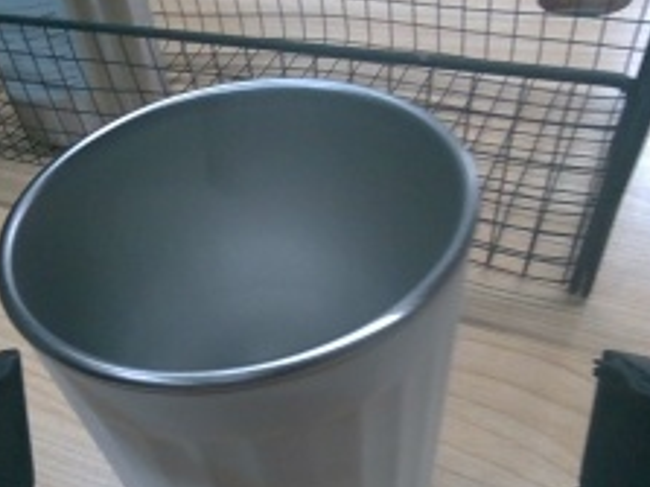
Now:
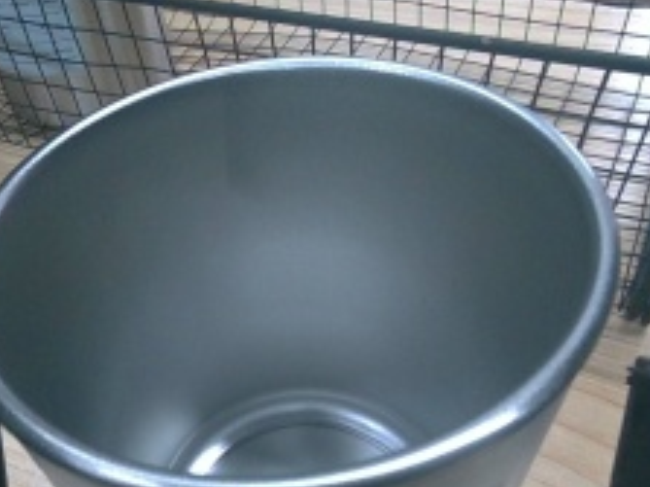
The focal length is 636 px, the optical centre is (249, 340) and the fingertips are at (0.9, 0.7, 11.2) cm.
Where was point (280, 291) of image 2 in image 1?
[255, 273]
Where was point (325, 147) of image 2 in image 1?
[281, 152]
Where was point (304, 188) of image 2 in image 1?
[268, 186]
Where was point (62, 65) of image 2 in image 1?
[68, 91]
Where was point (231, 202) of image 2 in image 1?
[209, 201]
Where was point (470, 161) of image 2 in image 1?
[391, 158]
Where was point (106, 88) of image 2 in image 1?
[107, 110]
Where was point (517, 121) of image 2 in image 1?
[417, 124]
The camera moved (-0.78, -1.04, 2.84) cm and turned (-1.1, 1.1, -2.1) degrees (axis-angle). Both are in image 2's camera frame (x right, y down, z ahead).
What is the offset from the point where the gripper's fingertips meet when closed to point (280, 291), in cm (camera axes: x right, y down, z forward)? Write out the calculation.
Same point in image 1: (255, 273)
Lens distortion: small
Corrected for the turn = (255, 273) rotated by (1.1, -1.1, 2.1) degrees = (245, 261)
Shift in x = 245 - 280 = -35 px
Pixels from centre = 245 - 249 = -4 px
Depth = (focal length · move right - pixels from centre · move ahead) / shift = (636 · (-0.78) - (-4) · 2.84) / (-35) = (-496.08 - (-11.36)) / (-35) = -484.72 / (-35) = 13.8 cm
Right of the camera = (x - centre x) · depth / focal length = (280 - 249) · 13.8 / 636 = 0.7 cm
Down from the camera = (y - centre y) · depth / focal length = (291 - 340) · 13.8 / 636 = -1.1 cm
From the fingertips = (right, down, depth) - fingertips = (0.7, -1.1, 13.8) - (0.9, 0.7, 11.2) = (-0.2, -1.8, 2.6) cm
Would the fingertips close on that exact spot? no
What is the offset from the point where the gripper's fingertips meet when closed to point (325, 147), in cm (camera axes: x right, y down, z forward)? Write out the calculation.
Same point in image 1: (281, 152)
Lens distortion: small
Corrected for the turn = (281, 152) rotated by (1.1, -1.1, 2.1) degrees = (276, 140)
Shift in x = 276 - 325 = -49 px
Pixels from centre = 276 - 249 = 27 px
Depth = (focal length · move right - pixels from centre · move ahead) / shift = (636 · (-0.78) - 27 · 2.84) / (-49) = (-496.08 - 76.68) / (-49) = -572.76 / (-49) = 11.7 cm
Right of the camera = (x - centre x) · depth / focal length = (325 - 249) · 11.7 / 636 = 1.4 cm
Down from the camera = (y - centre y) · depth / focal length = (147 - 340) · 11.7 / 636 = -3.6 cm
From the fingertips = (right, down, depth) - fingertips = (1.4, -3.6, 11.7) - (0.9, 0.7, 11.2) = (0.5, -4.3, 0.5) cm
Would the fingertips close on that exact spot? no
